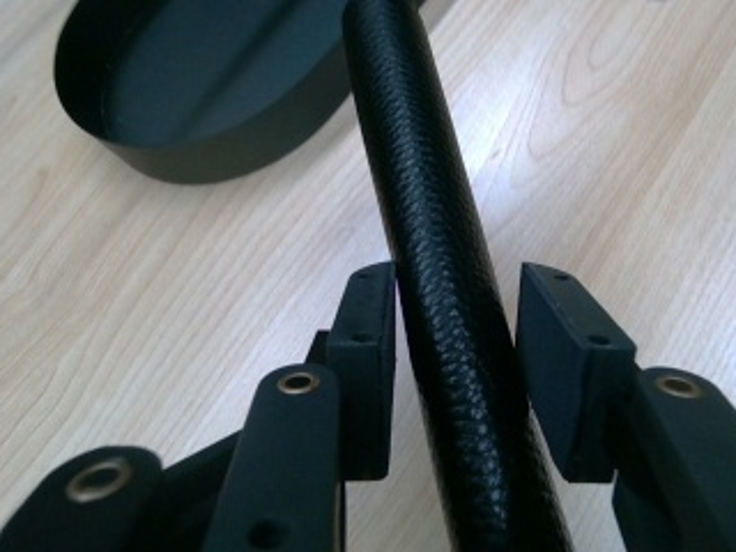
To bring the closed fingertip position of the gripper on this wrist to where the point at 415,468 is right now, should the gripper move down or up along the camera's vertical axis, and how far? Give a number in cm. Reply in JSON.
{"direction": "down", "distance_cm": 5.9}

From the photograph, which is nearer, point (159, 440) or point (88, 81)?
point (159, 440)

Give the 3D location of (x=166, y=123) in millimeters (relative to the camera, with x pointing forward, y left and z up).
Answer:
(268, 104, 79)

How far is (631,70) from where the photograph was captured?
204 millimetres

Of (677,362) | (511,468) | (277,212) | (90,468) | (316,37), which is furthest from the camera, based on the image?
(316,37)

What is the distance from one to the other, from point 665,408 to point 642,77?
189mm

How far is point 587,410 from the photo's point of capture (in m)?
0.07

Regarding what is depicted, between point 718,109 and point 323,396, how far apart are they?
0.675 ft

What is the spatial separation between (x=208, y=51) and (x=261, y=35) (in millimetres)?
31

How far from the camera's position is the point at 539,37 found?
22.3cm

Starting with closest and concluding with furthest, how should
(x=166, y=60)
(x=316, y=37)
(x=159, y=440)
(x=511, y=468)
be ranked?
(x=511, y=468)
(x=159, y=440)
(x=316, y=37)
(x=166, y=60)

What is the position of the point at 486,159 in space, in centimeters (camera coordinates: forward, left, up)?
(20.8, -5.0, 4.9)

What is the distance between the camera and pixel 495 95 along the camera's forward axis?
0.22m

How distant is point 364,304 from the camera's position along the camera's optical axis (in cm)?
8.9

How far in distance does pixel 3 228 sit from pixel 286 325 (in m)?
0.17

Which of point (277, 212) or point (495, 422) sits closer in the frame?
point (495, 422)

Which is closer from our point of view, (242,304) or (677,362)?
(677,362)

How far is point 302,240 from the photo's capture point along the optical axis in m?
0.22

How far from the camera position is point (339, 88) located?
23.2 centimetres

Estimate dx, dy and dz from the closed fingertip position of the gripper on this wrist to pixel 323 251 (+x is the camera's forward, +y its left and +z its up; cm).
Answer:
(10.2, 3.8, 1.8)

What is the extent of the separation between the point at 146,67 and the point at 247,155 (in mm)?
110

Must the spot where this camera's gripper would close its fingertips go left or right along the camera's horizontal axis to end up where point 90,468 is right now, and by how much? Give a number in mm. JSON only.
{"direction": "left", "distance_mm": 51}

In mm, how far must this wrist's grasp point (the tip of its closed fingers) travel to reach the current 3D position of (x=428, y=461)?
83

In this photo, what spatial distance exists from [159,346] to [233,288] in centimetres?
3.9

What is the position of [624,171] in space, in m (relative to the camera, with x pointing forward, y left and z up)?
(0.189, -0.101, 0.041)

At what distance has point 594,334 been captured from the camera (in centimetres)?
7.4

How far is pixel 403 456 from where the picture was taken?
175 millimetres
